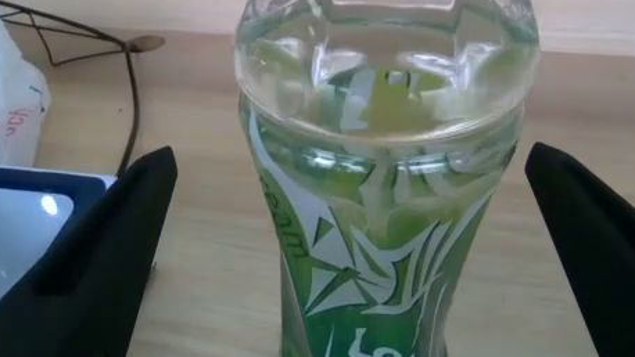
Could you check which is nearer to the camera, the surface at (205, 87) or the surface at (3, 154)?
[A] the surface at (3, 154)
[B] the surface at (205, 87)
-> [A]
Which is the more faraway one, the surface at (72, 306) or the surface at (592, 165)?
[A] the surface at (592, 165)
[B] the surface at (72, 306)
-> [A]
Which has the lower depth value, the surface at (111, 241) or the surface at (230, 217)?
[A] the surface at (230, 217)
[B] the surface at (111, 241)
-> [B]
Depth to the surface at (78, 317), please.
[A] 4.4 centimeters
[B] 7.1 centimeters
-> [B]
